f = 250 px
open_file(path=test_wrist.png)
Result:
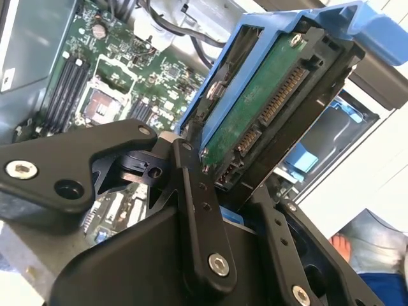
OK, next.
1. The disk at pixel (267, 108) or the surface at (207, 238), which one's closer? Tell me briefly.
The surface at (207, 238) is closer.
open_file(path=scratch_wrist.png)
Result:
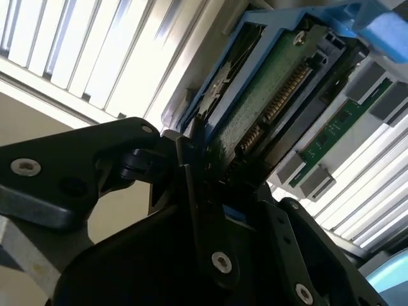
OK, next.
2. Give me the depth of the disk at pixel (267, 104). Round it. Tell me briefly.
It's about 10 centimetres away.
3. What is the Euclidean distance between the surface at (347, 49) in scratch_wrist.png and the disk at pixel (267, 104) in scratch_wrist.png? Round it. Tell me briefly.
The distance is about 3 centimetres.
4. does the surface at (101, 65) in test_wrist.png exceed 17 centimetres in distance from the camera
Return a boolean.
True
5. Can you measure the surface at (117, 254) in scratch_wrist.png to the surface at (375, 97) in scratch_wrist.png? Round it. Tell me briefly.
About 25 centimetres, straight-line.
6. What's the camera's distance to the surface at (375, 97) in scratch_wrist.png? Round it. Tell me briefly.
It's roughly 22 centimetres from the lens.
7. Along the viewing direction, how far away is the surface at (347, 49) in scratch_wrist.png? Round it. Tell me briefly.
9 centimetres or so.
